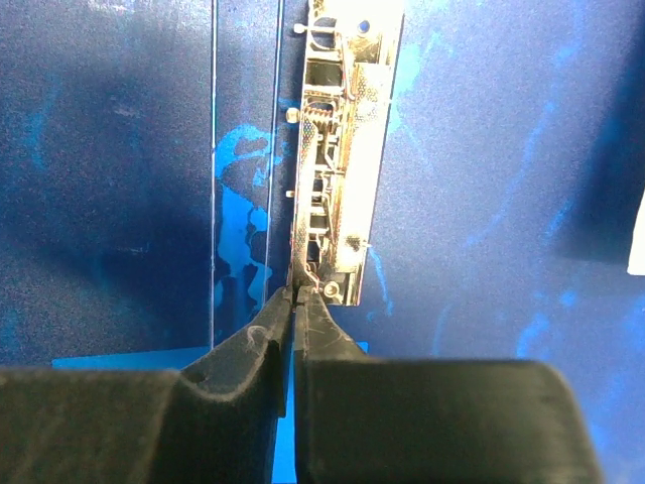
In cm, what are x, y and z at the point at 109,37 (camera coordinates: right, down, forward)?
(-5.8, -5.5, 11.7)

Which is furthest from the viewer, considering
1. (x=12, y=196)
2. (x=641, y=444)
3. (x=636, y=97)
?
(x=641, y=444)

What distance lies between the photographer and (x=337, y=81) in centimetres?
12.9

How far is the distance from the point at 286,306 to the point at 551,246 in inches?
4.44

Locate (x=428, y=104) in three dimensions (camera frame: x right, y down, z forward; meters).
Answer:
(0.035, -0.045, 0.143)

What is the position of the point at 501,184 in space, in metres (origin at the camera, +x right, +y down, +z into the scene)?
(0.065, -0.021, 0.159)

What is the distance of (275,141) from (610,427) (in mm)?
223

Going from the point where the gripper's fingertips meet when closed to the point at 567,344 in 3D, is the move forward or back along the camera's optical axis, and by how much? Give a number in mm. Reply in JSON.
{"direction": "forward", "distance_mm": 46}

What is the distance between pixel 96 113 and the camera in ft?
0.405

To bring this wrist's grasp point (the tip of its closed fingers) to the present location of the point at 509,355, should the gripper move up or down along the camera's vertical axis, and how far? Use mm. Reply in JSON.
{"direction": "down", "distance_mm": 30}

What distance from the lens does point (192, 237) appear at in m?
0.142

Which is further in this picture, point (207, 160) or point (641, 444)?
point (641, 444)

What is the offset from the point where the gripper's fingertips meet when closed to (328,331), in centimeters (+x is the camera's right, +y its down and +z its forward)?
(1.1, 0.2, -4.8)

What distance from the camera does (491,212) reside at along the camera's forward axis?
16.2cm

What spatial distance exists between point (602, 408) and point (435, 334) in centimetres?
11.1

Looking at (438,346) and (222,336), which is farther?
(438,346)

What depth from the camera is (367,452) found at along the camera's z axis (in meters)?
0.030

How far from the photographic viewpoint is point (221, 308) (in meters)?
0.153

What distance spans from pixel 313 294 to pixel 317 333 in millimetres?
35

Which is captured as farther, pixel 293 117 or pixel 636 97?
pixel 636 97

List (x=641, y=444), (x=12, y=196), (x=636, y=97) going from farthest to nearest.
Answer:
(x=641, y=444)
(x=636, y=97)
(x=12, y=196)

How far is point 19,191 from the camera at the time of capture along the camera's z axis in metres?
0.126

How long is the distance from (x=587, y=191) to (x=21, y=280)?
0.201 meters

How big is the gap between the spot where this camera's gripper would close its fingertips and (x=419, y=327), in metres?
0.057

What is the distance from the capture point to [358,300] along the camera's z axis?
15.8 centimetres

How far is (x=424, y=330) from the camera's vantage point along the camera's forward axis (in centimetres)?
17.6

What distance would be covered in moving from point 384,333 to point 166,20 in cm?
12.9
